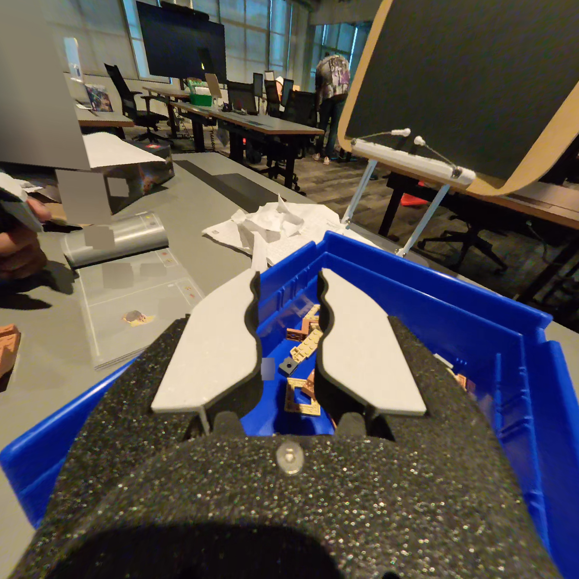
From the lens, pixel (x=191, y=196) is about 23 in away.
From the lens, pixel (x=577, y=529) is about 4 in away.
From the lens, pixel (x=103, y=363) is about 9 in away.
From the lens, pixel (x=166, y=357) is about 3 in away.
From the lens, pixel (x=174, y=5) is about 167 in away.
